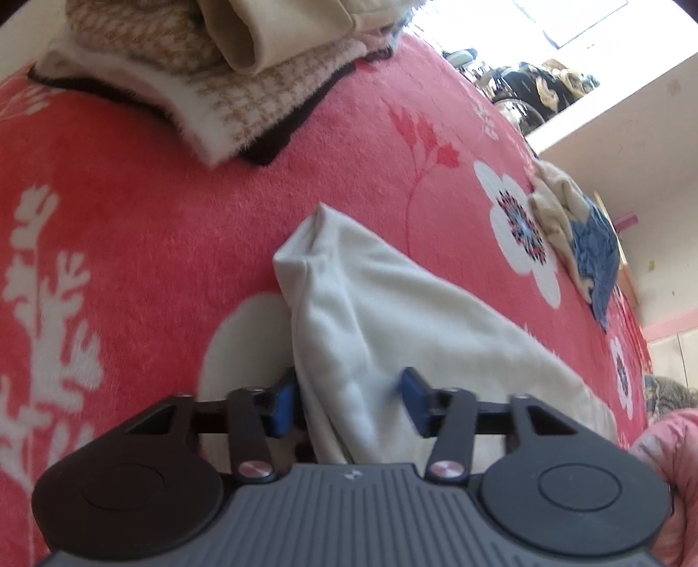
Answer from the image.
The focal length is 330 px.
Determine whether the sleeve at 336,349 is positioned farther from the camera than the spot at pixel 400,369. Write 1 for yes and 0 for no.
0
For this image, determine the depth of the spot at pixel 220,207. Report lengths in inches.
6.2 inches
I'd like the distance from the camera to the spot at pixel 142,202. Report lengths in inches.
5.2 inches
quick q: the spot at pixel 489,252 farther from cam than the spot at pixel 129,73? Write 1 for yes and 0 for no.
1
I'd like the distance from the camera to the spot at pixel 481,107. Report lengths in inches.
22.5 inches
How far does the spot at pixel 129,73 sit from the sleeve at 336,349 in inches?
7.4 inches
